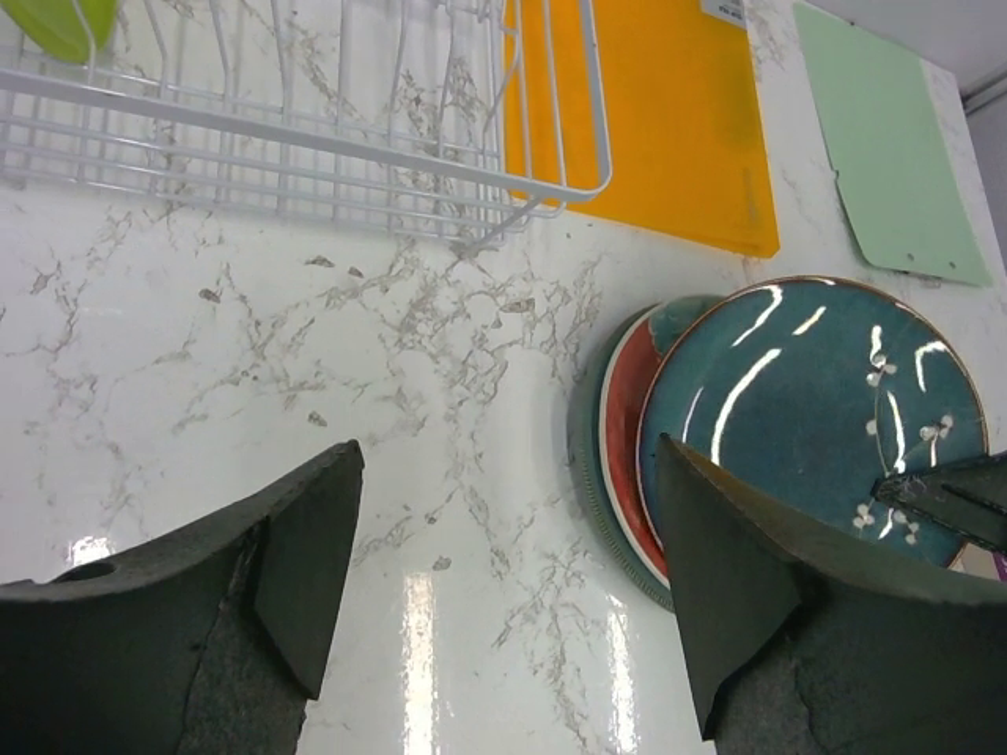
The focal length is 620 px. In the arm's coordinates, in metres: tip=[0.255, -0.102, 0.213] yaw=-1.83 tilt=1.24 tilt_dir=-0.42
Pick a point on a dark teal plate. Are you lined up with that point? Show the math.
Dark teal plate: pixel (812, 386)
Spot straight below the gripper: (344, 526)
Offset right in the image ≈ 0.272 m
Offset up in the image ≈ 0.092 m
Image right, in the arm's axes = (cos(yaw), sin(yaw)) = (cos(-1.83), sin(-1.83)) = (-0.256, -0.967)
Image up, in the arm's axes = (-sin(yaw), cos(yaw)) = (0.967, -0.256)
Move = offset right × image right + offset up × image up = 0.272 × (-0.256, -0.967) + 0.092 × (0.967, -0.256) = (0.019, -0.287) m
Target = tip + move = (0.255, -0.102) + (0.019, -0.287) = (0.274, -0.389) m
Length of the move = √(0.019² + (-0.287)²) = 0.288 m
Lined up (within 0.02 m)? 0.288 ≥ 0.02, so no
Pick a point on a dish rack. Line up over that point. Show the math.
Dish rack: pixel (340, 114)
Spot straight below the gripper: (344, 526)
Offset right in the image ≈ -0.027 m
Offset up in the image ≈ 0.245 m
Image right, in the arm's axes = (cos(yaw), sin(yaw)) = (cos(-1.83), sin(-1.83)) = (-0.256, -0.967)
Image up, in the arm's axes = (-sin(yaw), cos(yaw)) = (0.967, -0.256)
Move = offset right × image right + offset up × image up = -0.027 × (-0.256, -0.967) + 0.245 × (0.967, -0.256) = (0.244, -0.037) m
Target = tip + move = (0.255, -0.102) + (0.244, -0.037) = (0.499, -0.139) m
Length of the move = √(0.244² + (-0.037)²) = 0.247 m
Lined up to begin with (within 0.02 m)? 0.247 ≥ 0.02, so no
